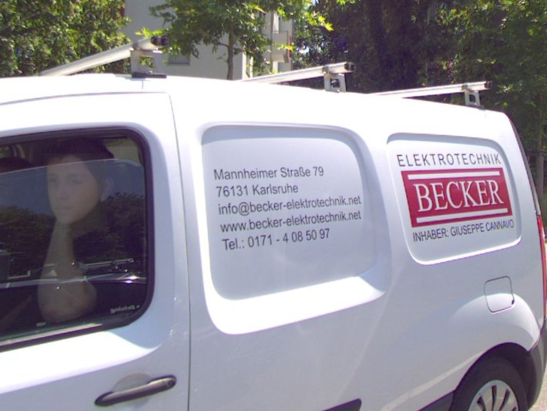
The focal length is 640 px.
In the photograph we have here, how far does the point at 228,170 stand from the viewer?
83.2 inches

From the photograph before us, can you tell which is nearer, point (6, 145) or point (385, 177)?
point (6, 145)

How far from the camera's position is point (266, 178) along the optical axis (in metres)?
2.20

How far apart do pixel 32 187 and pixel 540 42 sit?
43.6 ft

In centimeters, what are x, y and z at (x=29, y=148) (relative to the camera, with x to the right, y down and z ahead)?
(-68, -16, 182)

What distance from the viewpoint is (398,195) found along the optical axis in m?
2.57

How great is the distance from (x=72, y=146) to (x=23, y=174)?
33 centimetres

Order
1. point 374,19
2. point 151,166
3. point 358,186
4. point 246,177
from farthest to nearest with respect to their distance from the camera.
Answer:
point 374,19, point 358,186, point 246,177, point 151,166

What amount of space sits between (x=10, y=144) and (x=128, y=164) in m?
0.37

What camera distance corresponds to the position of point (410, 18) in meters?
15.0

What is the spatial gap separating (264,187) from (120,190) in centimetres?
47

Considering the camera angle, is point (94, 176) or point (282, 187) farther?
point (282, 187)

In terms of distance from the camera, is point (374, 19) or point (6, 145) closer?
point (6, 145)

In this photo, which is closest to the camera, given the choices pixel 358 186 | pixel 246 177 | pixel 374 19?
pixel 246 177

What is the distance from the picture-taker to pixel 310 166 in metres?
2.37

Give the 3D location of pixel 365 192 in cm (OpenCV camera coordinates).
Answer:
(36, -5, 247)

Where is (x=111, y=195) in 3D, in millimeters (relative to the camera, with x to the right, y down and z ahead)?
(-506, -33, 2037)

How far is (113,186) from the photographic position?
2.05m

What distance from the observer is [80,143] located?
2045 mm

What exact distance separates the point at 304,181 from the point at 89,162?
749 mm

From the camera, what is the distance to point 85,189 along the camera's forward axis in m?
2.03

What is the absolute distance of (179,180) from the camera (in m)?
1.90

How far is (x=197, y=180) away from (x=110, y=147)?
332 mm
